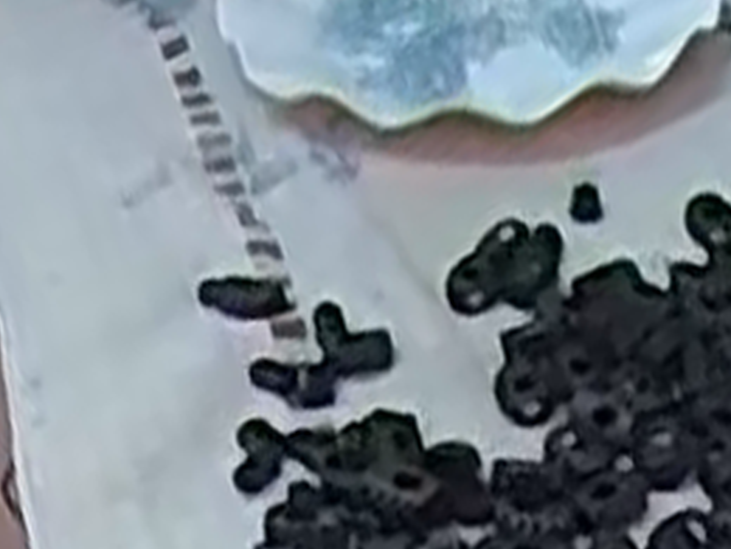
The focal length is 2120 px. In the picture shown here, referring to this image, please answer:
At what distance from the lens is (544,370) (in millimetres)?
594

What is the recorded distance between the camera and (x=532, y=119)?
27.97 inches

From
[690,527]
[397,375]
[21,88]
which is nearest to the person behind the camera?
[690,527]

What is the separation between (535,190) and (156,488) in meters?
0.182

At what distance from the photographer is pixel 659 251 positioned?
64.6cm

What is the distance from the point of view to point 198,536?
54.7cm

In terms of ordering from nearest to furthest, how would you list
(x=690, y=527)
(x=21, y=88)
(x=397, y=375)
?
1. (x=690, y=527)
2. (x=397, y=375)
3. (x=21, y=88)

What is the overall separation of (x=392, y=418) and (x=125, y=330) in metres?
0.087

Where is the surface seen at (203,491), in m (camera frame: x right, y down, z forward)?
(-0.043, 0.058, 0.562)

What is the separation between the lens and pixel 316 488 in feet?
1.855

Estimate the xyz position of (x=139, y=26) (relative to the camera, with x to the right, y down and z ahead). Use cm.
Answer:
(-8.1, -8.8, 75.4)

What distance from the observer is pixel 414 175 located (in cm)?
69.2

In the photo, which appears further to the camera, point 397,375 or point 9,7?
point 9,7

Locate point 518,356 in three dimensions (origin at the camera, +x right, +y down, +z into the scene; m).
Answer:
(0.043, 0.023, 0.600)

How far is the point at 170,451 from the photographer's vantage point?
57.1 centimetres

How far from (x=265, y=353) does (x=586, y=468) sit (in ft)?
0.348

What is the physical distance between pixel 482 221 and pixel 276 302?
73mm

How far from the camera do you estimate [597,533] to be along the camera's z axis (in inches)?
21.39

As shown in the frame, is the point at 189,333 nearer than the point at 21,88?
Yes

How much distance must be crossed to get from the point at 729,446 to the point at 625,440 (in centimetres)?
2.8

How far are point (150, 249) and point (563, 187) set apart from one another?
13.5 cm

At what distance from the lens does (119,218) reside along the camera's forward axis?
0.659 m
